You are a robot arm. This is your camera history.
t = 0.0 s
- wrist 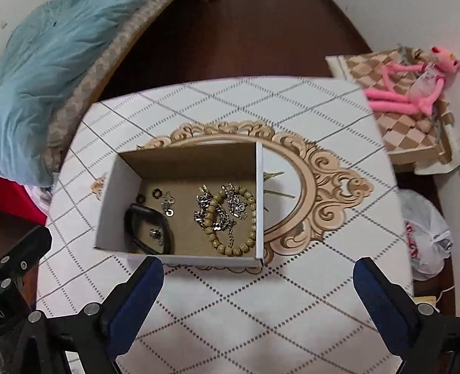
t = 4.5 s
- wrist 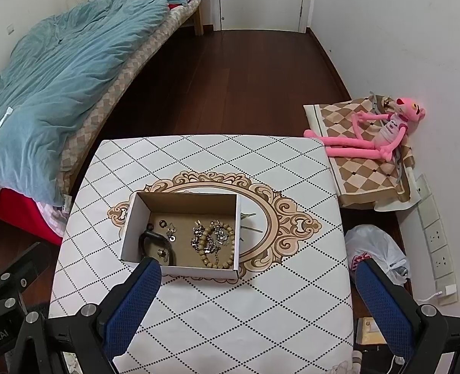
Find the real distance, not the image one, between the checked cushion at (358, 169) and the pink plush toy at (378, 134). Straight line: 17.0 centimeters.
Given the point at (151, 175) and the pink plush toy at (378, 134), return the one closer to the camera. The point at (151, 175) is closest.
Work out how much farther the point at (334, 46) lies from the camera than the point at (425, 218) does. by 77.7 centimeters
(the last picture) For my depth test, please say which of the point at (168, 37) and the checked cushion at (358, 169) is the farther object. The point at (168, 37) is deeper.
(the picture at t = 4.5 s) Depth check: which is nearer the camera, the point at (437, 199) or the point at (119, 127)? The point at (437, 199).
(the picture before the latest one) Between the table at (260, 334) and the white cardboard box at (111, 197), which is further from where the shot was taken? Probably the white cardboard box.
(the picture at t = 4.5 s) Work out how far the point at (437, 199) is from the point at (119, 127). Straight line: 153.5 centimeters.
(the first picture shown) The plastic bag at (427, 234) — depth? That's 44.2 centimeters.
